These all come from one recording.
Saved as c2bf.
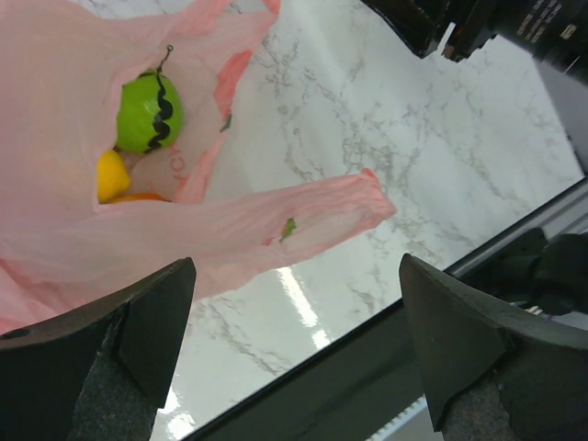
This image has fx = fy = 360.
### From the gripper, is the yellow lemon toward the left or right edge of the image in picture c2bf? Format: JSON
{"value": "left"}

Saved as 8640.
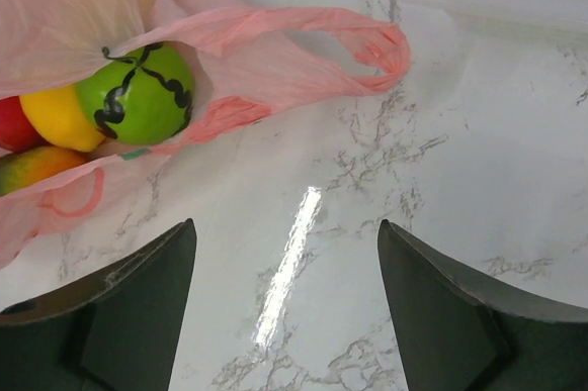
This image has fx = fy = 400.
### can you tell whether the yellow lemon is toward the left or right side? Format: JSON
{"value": "left"}

